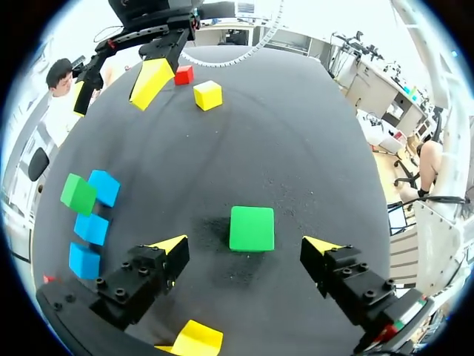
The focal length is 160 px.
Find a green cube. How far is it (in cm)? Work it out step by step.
Pixel: (251, 228)
Opposite edges: (229, 229), (274, 229)
Size in the image = 274 − 229 = 45 px
Physical size ≈ 3.1 cm
Distance = focal length × physical size / size in the image = 160 × 3.1 / 45 = 11.0 cm
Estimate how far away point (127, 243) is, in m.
0.116
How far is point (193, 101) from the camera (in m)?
0.214
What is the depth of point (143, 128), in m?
0.186
